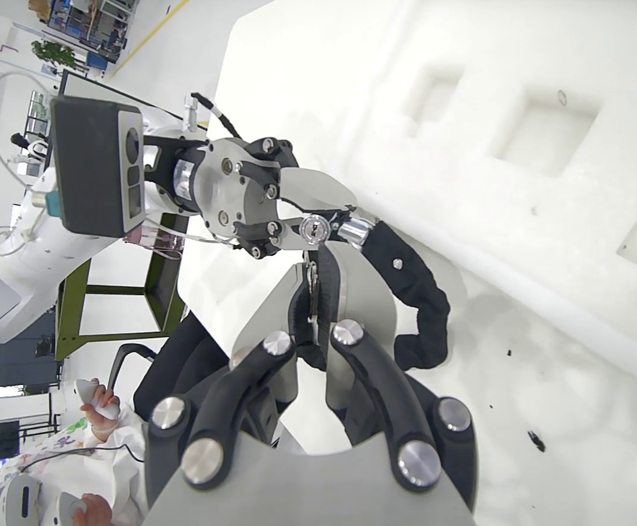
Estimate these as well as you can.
Query: Can you tell me whether the spot at (229, 260) or the spot at (297, 69) is closer to the camera?
Result: The spot at (297, 69).
Query: In the actual world, the spot at (139, 288) is how far from the spot at (587, 162)?
Result: 1461 millimeters.
Query: I want to know how far the spot at (190, 127) is from the camera.
Result: 245 millimeters.
Query: Find the depth of the spot at (592, 451).
Result: 168 millimeters.
